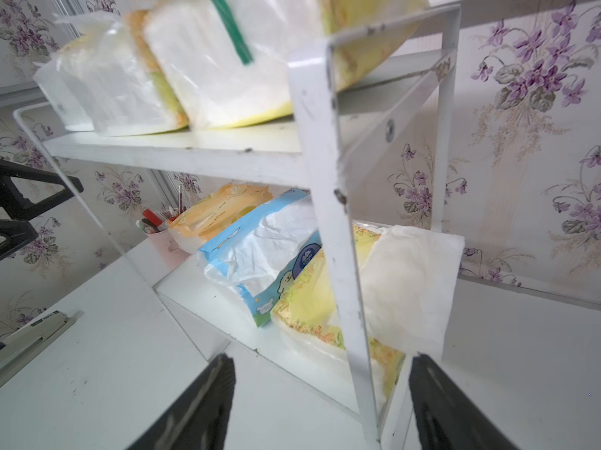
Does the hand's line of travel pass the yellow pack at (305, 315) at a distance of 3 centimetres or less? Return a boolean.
False

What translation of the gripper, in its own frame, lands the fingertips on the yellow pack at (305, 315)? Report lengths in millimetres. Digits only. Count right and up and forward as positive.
-10, -59, 83

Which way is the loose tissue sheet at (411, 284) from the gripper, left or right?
right

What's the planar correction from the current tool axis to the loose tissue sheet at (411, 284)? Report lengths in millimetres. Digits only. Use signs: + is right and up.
71, -39

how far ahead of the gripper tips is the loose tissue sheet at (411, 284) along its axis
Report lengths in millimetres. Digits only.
94

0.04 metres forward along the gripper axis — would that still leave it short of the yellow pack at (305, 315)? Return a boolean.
True

